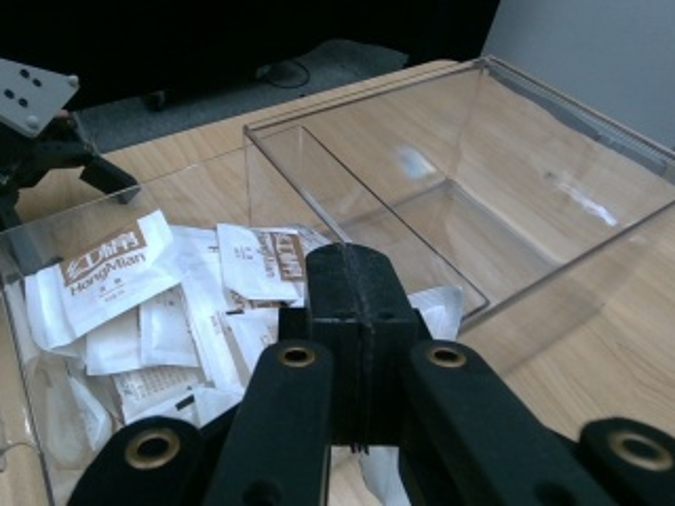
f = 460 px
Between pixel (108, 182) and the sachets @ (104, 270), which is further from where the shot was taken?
Pixel (108, 182)
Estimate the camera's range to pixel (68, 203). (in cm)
35.0 centimeters
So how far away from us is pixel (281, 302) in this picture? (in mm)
226 millimeters
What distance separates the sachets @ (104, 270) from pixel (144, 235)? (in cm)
2.6 centimeters
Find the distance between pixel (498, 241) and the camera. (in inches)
14.1 inches
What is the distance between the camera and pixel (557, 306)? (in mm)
235 millimeters
